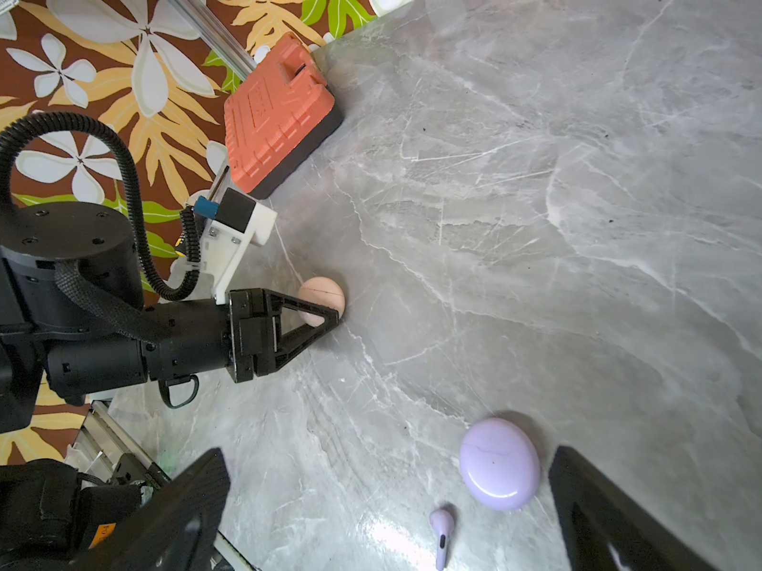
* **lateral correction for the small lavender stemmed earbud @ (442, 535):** right
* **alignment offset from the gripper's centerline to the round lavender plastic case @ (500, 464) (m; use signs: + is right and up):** (0.071, -0.093)
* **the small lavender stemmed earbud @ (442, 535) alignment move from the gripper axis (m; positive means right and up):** (0.037, -0.141)
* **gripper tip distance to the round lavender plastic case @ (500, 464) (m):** 0.137
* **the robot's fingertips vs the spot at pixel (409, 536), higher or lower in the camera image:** higher
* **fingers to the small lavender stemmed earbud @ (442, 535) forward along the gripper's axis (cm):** 5.7
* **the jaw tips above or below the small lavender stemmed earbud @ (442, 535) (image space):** above
